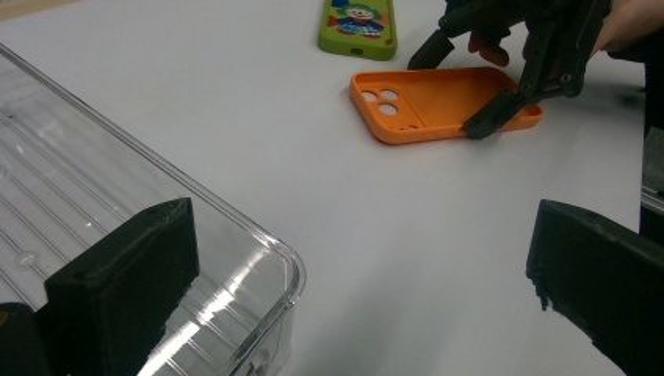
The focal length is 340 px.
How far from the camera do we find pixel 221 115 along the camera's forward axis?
24.5cm

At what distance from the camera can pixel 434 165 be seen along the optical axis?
0.24 metres

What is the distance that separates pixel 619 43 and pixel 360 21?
221mm

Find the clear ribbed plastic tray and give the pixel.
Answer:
(82, 195)

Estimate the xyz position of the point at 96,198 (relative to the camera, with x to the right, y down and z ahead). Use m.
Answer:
(-0.131, 0.005, 0.188)

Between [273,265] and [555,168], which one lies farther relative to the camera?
[555,168]

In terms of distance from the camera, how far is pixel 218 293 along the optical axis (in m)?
0.16

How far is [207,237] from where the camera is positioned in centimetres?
18.1

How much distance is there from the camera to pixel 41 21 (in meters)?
0.30

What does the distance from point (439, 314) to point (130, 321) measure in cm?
14.6

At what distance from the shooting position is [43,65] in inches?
10.17

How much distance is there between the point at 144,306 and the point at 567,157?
0.976 feet

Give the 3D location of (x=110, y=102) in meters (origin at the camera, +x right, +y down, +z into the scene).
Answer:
(-0.158, -0.061, 0.240)

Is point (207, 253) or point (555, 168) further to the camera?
point (555, 168)

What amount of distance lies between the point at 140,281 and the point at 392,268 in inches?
5.48

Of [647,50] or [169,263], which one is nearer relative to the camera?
[169,263]

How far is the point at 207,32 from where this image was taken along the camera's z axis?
317mm

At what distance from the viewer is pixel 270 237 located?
184 mm
